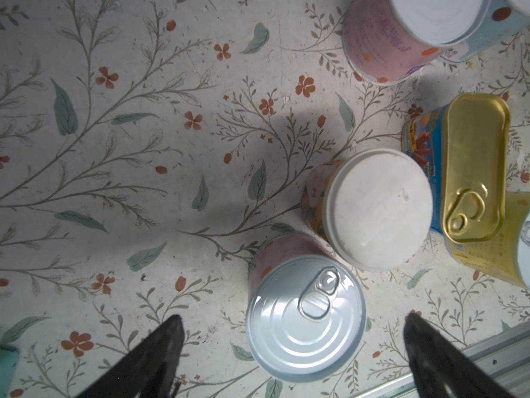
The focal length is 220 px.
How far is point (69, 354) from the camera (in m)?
0.166
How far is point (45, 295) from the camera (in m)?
0.161
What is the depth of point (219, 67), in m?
0.171
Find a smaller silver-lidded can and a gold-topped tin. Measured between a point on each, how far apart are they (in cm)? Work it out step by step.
Smaller silver-lidded can: pixel (306, 315), depth ≈ 13.4 cm
Gold-topped tin: pixel (454, 140), depth ≈ 15.8 cm
Difference in the image plane ≈ 14.9 cm
Depth difference = 15.8 - 13.4 = 2.4 cm
Distance = √(difference in the image plane² + depth difference²) = √(14.9² + 2.4²) = 15.1 cm
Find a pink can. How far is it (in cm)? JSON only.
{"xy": [397, 33], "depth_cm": 13.9}
